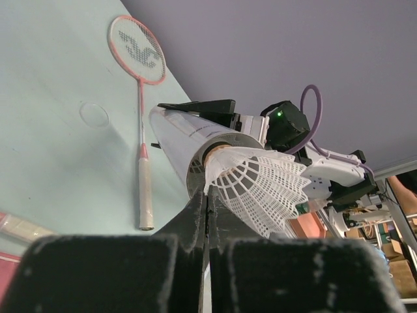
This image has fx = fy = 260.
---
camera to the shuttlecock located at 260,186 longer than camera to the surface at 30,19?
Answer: no
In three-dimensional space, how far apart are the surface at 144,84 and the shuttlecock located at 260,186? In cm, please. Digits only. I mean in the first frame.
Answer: 64.2
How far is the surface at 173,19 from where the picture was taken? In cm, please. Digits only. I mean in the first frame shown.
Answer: 83.3
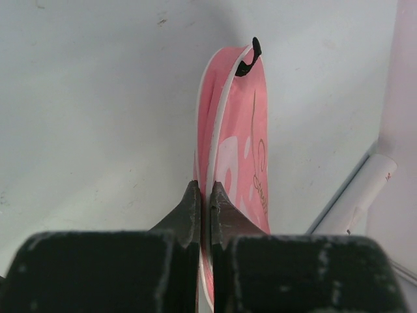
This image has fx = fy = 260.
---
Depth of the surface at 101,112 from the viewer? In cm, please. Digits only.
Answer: 22.7
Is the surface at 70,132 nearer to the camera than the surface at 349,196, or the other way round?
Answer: surface at 70,132
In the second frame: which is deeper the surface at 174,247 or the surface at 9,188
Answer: surface at 9,188
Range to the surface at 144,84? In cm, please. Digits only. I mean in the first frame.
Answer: 72.6
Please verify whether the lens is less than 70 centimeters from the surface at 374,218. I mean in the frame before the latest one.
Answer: no
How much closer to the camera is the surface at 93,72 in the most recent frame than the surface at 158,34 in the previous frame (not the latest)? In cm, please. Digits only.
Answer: 66.2
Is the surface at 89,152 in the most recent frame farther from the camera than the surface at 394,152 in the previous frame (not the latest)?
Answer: no
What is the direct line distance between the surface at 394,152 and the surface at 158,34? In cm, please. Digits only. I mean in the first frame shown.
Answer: 85.7
